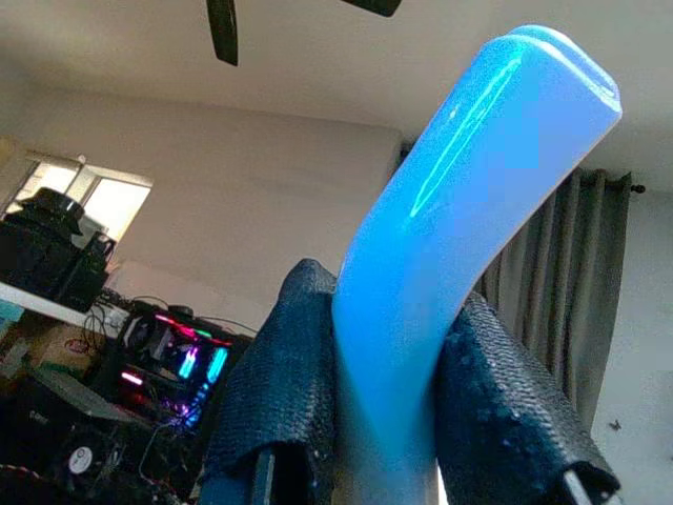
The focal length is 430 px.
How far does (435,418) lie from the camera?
0.227 feet

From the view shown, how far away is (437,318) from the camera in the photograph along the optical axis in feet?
0.22

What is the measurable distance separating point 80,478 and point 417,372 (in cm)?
110.0

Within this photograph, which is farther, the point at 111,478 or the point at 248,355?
the point at 111,478

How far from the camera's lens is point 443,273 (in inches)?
2.63

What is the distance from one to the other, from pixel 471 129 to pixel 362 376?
0.04m

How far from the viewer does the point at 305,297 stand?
75mm

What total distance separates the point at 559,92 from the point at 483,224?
2.3 centimetres

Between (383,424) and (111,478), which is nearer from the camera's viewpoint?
(383,424)

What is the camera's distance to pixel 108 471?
36.91 inches

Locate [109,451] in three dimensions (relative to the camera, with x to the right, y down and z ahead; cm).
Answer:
(-50.7, 46.1, 95.2)

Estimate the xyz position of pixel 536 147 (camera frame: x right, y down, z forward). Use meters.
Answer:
(0.032, -0.015, 0.066)

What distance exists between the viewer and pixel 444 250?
0.07 m

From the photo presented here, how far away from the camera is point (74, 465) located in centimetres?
90.5

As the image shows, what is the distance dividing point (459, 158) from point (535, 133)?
0.49 inches

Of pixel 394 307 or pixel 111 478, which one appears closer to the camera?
pixel 394 307

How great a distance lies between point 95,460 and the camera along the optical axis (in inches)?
36.52

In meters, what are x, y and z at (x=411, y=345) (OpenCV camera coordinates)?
(0.012, 0.016, 0.068)

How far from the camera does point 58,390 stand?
1.00 m

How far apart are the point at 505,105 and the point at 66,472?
113.3 centimetres

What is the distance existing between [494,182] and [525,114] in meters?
0.01
